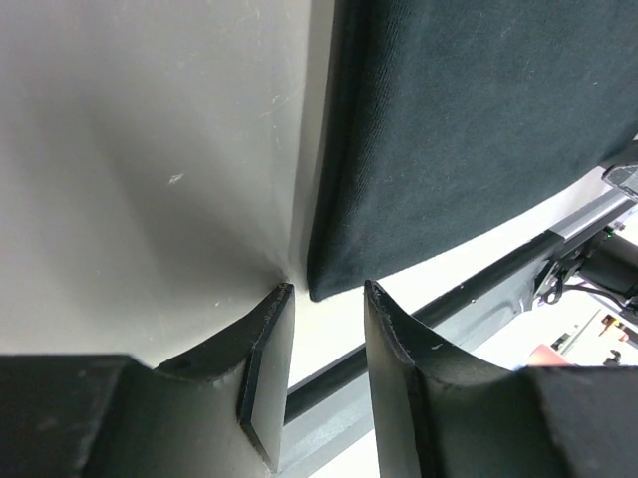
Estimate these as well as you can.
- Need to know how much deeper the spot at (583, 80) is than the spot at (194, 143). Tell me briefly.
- by 86 millimeters
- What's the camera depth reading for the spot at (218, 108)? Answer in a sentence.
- Its depth is about 88 millimeters.
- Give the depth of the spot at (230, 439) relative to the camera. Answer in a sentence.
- That's 62 millimeters.
